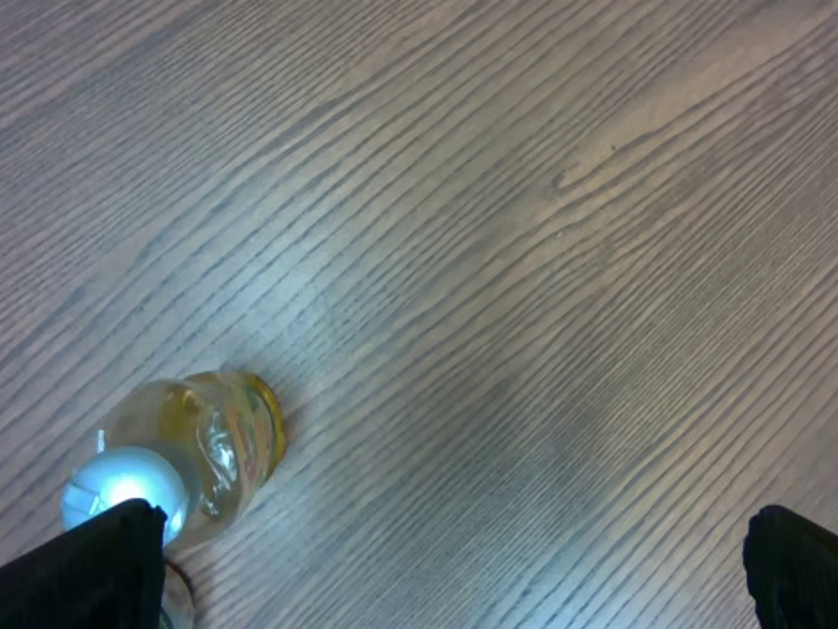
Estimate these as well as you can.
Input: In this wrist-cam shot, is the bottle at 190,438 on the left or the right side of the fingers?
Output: left
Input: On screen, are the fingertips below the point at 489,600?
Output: no
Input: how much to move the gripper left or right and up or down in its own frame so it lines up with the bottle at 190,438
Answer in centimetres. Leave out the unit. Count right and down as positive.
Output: (-9.1, 4.2)
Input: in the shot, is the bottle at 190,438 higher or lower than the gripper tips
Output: higher
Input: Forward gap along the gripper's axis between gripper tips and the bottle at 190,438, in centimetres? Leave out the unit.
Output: 8.3
